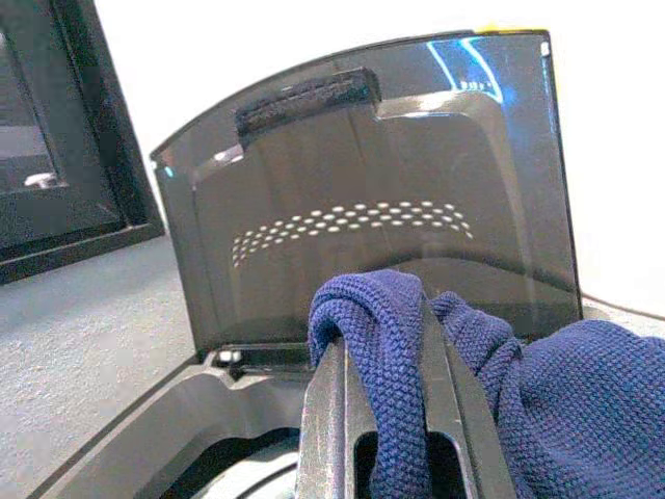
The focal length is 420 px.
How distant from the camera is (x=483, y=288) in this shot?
377mm

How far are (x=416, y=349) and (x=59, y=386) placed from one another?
587mm

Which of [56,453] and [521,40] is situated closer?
[521,40]

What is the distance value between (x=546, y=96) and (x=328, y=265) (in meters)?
0.249

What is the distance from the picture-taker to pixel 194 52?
601 mm

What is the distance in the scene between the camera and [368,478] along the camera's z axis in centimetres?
6.7

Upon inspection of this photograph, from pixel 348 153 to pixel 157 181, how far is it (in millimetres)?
253

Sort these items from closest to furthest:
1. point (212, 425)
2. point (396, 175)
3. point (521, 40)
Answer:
1. point (521, 40)
2. point (396, 175)
3. point (212, 425)

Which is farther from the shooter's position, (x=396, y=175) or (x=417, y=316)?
(x=396, y=175)

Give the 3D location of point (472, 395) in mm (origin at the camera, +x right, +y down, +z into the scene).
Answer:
(24, 26, 72)

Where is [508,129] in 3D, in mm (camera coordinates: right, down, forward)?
(142, -91, 336)

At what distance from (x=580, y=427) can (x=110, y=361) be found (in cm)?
61.9

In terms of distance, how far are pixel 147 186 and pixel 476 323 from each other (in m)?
0.638

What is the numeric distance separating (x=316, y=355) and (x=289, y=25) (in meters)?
0.548

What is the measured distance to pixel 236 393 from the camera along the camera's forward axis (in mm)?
478

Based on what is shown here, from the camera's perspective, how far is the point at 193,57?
60.3cm

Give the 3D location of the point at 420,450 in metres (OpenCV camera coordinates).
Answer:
(0.014, 0.032, 0.064)

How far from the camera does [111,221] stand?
0.636 m

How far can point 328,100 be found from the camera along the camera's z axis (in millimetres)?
391

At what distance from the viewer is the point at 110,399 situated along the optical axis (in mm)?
573

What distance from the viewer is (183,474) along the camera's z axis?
45.5 centimetres

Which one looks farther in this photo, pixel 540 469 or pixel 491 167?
pixel 491 167

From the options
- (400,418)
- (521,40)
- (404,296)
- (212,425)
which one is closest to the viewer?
(400,418)
